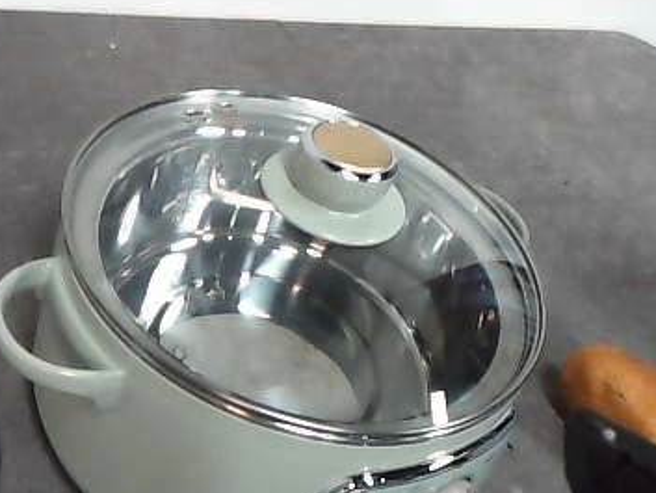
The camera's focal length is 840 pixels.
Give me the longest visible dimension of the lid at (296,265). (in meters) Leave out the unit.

0.231

